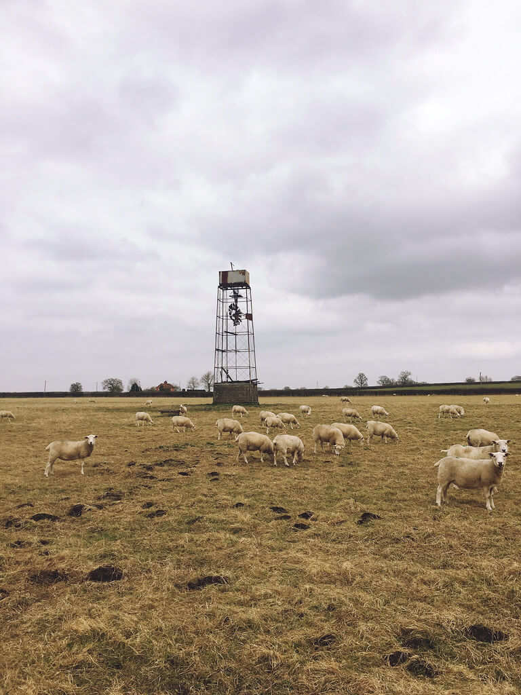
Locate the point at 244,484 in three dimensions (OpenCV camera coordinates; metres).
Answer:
(-0.53, 4.52, 12.71)

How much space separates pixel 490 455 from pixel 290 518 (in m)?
5.82

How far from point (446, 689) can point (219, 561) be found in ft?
13.6

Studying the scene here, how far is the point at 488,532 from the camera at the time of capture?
27.9 feet

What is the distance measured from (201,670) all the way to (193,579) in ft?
6.92

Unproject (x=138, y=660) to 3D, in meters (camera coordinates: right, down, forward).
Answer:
(-1.47, 3.78, 4.65)

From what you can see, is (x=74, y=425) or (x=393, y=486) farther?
(x=74, y=425)

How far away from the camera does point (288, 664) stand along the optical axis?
4496mm

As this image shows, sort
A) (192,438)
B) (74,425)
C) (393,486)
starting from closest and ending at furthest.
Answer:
(393,486), (192,438), (74,425)

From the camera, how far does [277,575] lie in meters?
6.61

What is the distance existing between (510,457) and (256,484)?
1072cm

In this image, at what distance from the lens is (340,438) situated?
58.1 ft

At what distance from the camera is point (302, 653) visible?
468 centimetres

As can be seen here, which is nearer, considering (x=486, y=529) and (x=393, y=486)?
(x=486, y=529)

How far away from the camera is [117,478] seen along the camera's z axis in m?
13.9

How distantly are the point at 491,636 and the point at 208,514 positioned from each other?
650 centimetres

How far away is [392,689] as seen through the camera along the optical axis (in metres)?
4.07

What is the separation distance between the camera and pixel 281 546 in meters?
7.84

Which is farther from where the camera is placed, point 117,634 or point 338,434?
point 338,434

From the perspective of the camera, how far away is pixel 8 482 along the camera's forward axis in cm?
1300

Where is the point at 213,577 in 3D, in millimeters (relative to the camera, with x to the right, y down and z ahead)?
(-797, 3895, 6504)

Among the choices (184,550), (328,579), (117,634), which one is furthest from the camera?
(184,550)

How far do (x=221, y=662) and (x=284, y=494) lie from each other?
717cm
